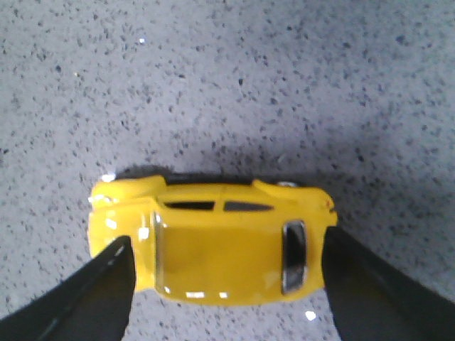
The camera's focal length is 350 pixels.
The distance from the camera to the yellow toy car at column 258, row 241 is 123 millimeters.
